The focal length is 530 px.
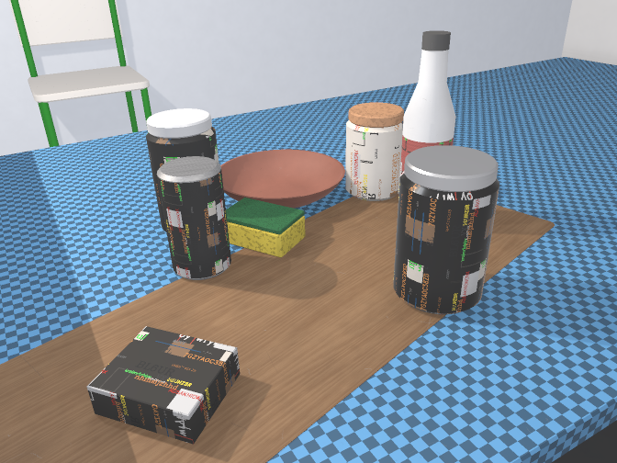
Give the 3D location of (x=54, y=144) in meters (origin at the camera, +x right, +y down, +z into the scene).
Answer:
(-1.000, -0.342, 2.074)

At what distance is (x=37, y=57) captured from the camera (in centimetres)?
235.2

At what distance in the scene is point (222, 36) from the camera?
2712 millimetres

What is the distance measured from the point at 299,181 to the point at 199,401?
0.472 m

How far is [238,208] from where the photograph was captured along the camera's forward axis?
650mm

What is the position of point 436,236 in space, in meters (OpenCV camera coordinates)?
(0.114, 0.004, 0.472)

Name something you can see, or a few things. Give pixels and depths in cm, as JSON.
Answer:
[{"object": "sponge", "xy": [264, 226], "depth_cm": 60.8}, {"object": "bowl", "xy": [282, 176], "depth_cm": 81.8}, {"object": "jar", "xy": [374, 151], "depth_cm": 70.7}]

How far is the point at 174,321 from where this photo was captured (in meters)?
0.517

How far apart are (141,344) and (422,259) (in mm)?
258

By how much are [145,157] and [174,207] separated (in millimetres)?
437

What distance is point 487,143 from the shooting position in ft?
3.114

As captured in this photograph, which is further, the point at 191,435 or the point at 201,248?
the point at 201,248

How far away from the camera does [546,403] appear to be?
415 mm

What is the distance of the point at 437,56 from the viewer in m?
0.582

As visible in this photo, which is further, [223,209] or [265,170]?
[265,170]

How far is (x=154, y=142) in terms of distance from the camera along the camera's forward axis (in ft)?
1.993

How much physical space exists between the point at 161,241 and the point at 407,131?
32.9 centimetres
